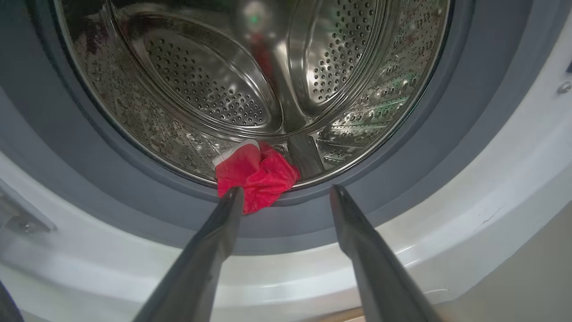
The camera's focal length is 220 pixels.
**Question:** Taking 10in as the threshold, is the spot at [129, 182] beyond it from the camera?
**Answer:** no

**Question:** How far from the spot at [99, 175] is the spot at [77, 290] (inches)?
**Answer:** 4.0

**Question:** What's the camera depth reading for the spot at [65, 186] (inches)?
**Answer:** 5.4

